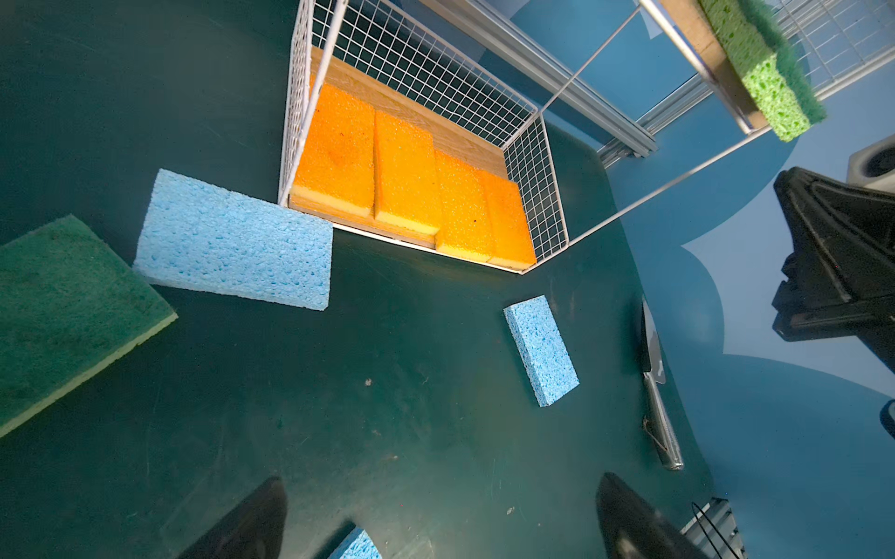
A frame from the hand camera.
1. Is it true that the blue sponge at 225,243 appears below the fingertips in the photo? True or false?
False
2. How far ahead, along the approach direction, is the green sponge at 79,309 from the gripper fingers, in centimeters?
8.8 centimeters
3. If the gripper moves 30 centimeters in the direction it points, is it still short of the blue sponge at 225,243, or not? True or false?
False
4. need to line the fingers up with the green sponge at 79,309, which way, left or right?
Left
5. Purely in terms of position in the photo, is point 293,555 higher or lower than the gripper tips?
Lower
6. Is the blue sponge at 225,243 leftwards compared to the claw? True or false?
True
